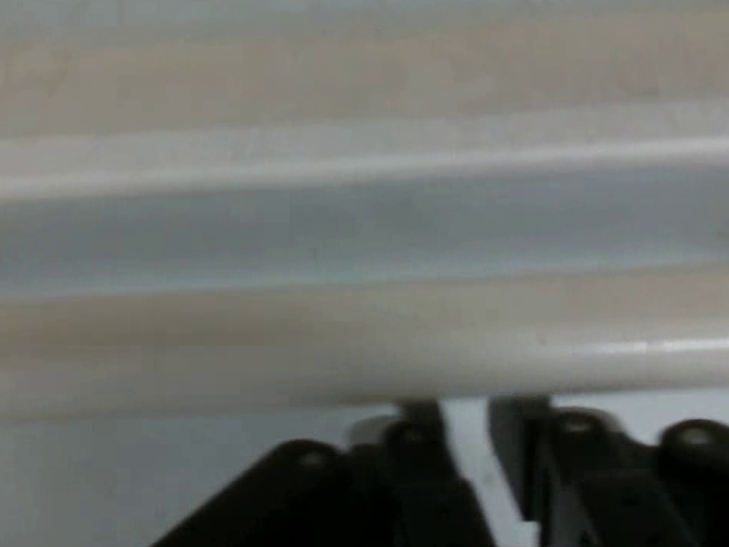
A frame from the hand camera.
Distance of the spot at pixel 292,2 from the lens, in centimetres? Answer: about 30.9 cm
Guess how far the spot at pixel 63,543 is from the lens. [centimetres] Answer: about 25.6 cm
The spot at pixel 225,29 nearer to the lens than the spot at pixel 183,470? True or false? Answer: false
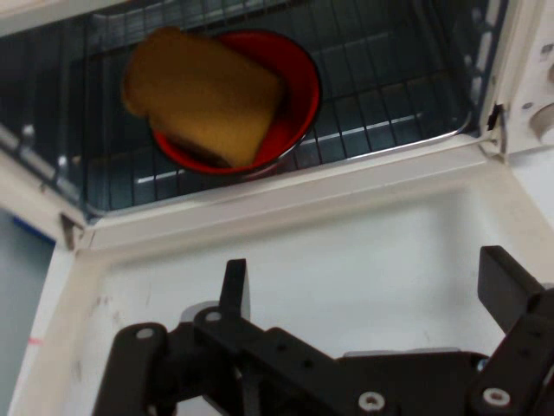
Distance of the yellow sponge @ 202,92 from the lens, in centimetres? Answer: about 48.7 cm
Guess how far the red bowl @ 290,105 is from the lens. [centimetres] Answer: about 52.2 cm
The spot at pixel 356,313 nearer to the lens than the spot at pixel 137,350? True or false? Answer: false
